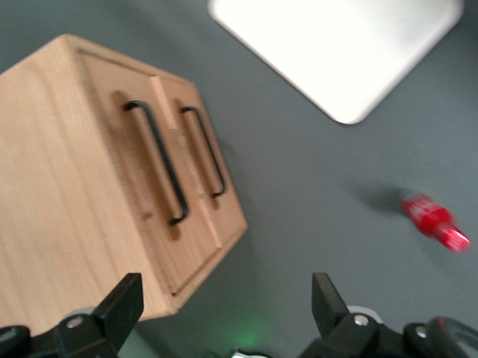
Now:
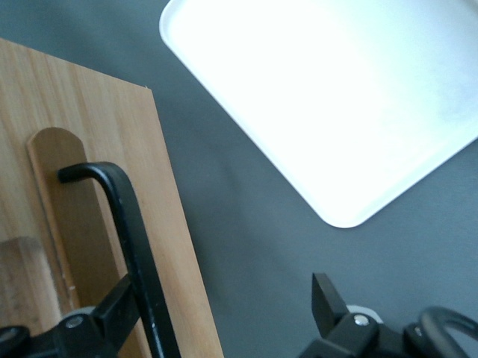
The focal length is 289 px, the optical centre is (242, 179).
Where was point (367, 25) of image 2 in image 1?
out of view
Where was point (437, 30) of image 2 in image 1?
out of view
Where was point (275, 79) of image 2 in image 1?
[298, 34]
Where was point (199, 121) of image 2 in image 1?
[247, 71]
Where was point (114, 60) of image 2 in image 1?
[180, 36]
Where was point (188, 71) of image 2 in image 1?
[236, 36]
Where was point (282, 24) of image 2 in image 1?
out of view
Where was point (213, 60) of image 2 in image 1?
[254, 27]
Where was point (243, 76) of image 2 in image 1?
[276, 35]
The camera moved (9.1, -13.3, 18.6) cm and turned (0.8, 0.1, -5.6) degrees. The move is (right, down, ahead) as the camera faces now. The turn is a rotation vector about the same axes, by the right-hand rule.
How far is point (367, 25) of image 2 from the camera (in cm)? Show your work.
In image 1: out of view, so can't triangulate
Estimated depth ≈ 33.1 cm
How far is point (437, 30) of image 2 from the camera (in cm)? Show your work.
In image 1: out of view, so can't triangulate
Estimated depth ≈ 31.2 cm
